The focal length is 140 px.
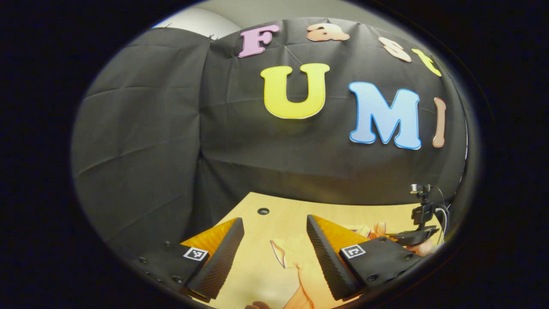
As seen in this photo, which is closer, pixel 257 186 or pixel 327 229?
pixel 327 229

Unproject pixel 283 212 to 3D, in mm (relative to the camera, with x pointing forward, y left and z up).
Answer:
(614, -45, -305)

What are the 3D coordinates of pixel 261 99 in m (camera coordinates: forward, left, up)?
(0.733, 0.071, 0.379)

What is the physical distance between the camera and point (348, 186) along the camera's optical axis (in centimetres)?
62.1

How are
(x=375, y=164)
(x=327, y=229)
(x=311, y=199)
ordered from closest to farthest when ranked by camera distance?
1. (x=327, y=229)
2. (x=375, y=164)
3. (x=311, y=199)

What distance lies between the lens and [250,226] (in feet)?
1.644

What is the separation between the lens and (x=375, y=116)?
20.35 inches

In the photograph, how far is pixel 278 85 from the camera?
0.690 meters

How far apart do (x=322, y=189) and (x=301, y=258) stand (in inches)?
16.60

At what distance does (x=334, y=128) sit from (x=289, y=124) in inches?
9.21

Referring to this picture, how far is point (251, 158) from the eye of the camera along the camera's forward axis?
0.781 m

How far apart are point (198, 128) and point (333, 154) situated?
96.7 centimetres

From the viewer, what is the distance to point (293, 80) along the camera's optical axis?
0.664 meters

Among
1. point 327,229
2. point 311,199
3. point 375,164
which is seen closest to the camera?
point 327,229

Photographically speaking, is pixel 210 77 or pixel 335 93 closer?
pixel 335 93

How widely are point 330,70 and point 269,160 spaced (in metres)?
0.679

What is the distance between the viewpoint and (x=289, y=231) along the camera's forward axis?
0.474m

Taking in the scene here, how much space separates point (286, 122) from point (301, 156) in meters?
0.213

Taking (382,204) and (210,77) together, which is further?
(210,77)

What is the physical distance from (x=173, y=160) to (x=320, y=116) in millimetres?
942

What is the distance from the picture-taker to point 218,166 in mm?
885

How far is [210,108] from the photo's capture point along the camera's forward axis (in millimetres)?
881

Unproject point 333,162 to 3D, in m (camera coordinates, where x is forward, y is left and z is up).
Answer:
(0.631, -0.293, -0.035)
